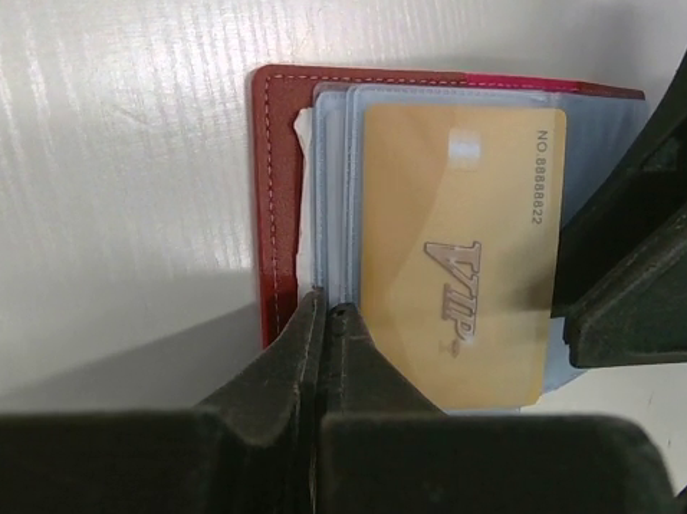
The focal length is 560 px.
Picture-wise, does getting the red cover located at (282, 88) to the gold-orange credit card located at (462, 180) require moving it down or up? Answer: down
Looking at this image, is the red cover located at (282, 88) placed to the right or the left of the gold-orange credit card located at (462, 180)? Answer: left
